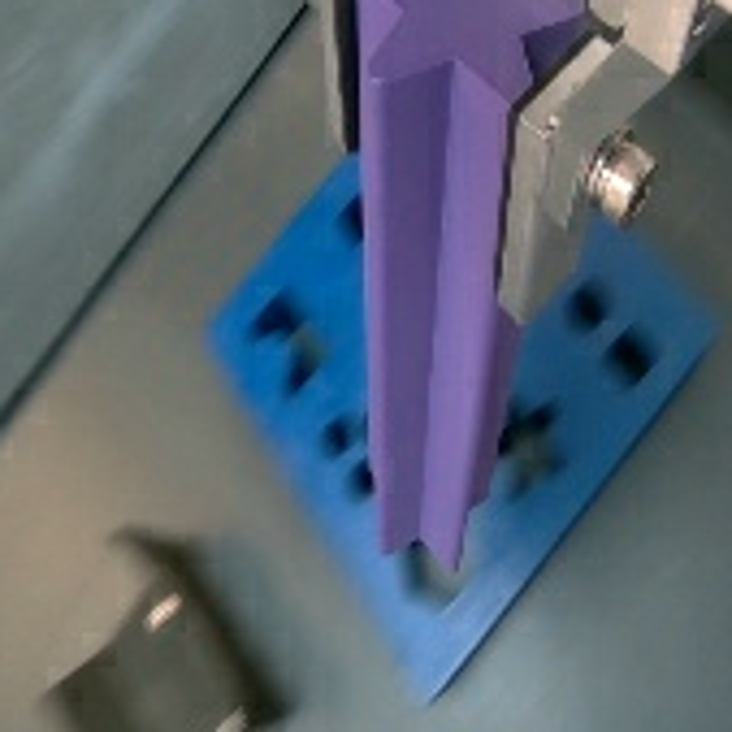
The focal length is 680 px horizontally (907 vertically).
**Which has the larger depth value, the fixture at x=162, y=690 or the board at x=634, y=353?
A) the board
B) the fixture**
B) the fixture

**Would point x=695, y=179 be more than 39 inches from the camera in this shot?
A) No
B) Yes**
A) No

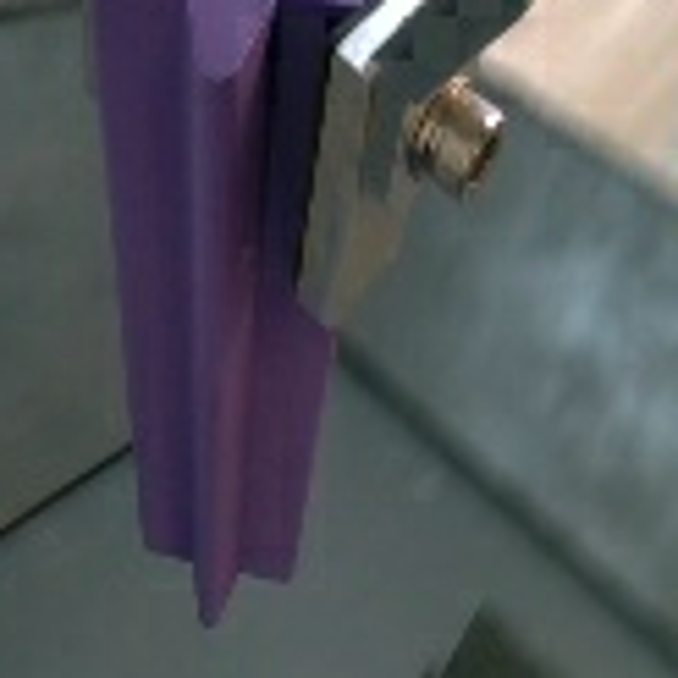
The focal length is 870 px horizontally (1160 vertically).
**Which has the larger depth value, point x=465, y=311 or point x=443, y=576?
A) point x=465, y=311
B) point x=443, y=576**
A) point x=465, y=311

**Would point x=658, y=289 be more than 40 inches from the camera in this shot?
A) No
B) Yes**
A) No

